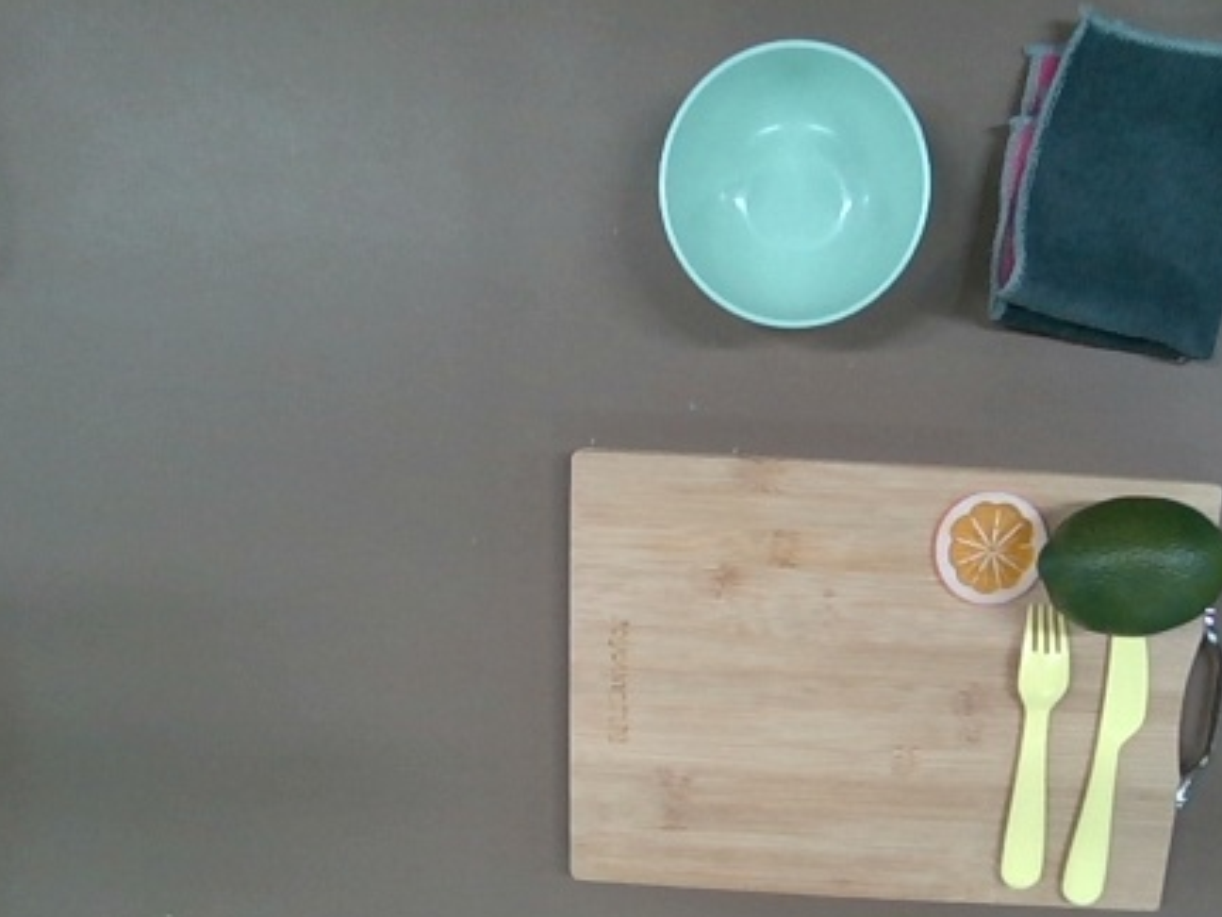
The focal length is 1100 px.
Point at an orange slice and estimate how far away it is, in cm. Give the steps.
Location: (991, 536)
Endpoints: (990, 493), (990, 604)
Span in pixels = 604 - 493 = 111 px
True span ≈ 5.6 cm
Distance = focal length * true span / span in pixels = 1100 * 5.6 / 111 = 55.5 cm
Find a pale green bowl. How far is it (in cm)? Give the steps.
Location: (796, 165)
Endpoints: (794, 41), (794, 326)
Span in pixels = 326 - 41 = 285 px
True span ≈ 12.0 cm
Distance = focal length * true span / span in pixels = 1100 * 12.0 / 285 = 46.3 cm
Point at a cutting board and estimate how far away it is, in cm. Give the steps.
Location: (796, 717)
Endpoints: (875, 898), (897, 469)
Span in pixels = sqrt((897 - 875)^2 + (898 - 469)^2) = 430 px
True span ≈ 23.7 cm
Distance = focal length * true span / span in pixels = 1100 * 23.7 / 430 = 60.6 cm
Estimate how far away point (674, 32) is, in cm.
51.6
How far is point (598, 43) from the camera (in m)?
0.52
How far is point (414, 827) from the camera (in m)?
0.62
